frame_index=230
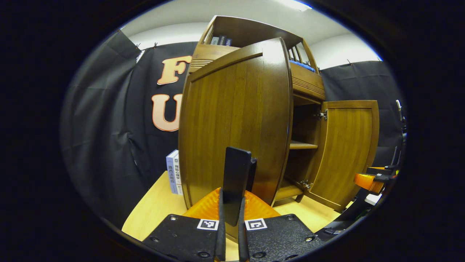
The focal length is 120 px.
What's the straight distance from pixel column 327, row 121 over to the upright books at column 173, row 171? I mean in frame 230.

About 30.2 inches

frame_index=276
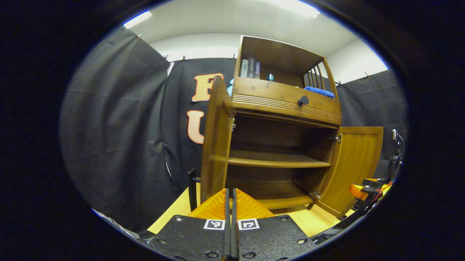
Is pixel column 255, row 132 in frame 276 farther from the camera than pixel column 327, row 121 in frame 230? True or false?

True

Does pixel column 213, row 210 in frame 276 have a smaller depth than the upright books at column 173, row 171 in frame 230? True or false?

True

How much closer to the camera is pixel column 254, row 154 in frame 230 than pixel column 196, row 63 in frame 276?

32.4 inches

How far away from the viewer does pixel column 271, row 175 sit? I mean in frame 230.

About 4.9 inches

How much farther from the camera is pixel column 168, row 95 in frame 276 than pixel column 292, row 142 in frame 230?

18.8 inches

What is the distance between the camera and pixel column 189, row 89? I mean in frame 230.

About 11.6 inches

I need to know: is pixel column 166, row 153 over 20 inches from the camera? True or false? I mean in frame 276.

True

